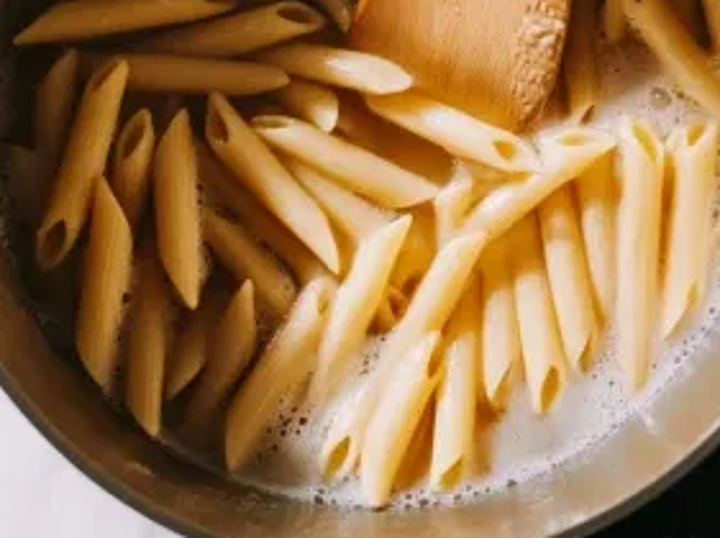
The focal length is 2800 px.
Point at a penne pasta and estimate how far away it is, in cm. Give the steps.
Pixel: (639, 247)
Opposite edges: (634, 393), (641, 121)
Apparent span = sqrt((641 - 634)^2 + (393 - 121)^2) = 272 px
True span ≈ 5.2 cm
Distance = focal length * true span / apparent span = 2800 * 5.2 / 272 = 53.5 cm
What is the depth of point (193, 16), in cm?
54.3
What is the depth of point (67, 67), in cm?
53.9
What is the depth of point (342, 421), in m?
0.55
